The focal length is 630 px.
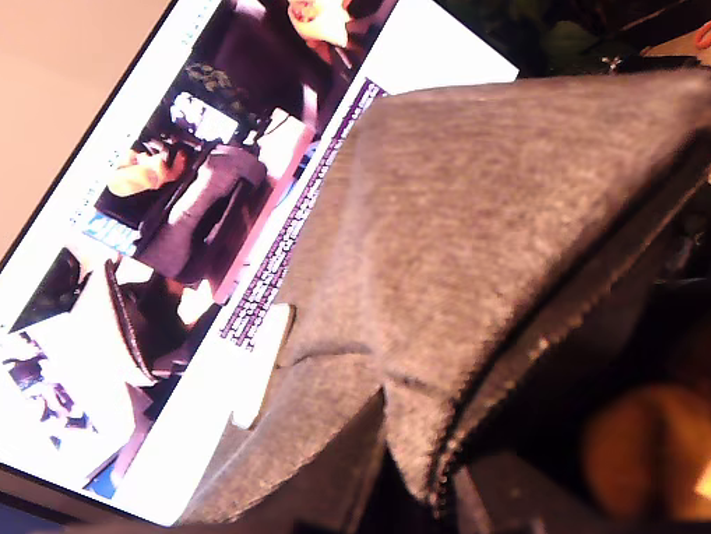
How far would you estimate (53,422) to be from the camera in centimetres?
51.4

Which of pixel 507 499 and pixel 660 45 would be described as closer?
pixel 507 499

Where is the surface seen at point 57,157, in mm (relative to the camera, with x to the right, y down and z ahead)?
(-262, -97, 577)

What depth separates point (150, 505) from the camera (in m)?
0.54

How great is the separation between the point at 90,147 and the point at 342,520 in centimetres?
50.8

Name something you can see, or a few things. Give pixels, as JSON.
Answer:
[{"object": "socks", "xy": [676, 456]}]

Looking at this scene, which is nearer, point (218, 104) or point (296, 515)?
point (296, 515)

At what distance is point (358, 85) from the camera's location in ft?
1.95

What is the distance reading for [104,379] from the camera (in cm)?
52.6

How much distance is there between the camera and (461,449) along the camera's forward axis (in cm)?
9.6

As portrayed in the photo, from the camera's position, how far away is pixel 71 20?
57.8 cm

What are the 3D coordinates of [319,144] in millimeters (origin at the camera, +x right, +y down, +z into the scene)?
(-33, -112, 582)

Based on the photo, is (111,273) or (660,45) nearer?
(111,273)

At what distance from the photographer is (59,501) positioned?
51.3 cm

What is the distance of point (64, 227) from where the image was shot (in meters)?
0.52

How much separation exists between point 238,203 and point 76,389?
0.648 feet

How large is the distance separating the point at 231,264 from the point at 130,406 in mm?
141

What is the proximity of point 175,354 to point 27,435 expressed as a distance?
0.12m
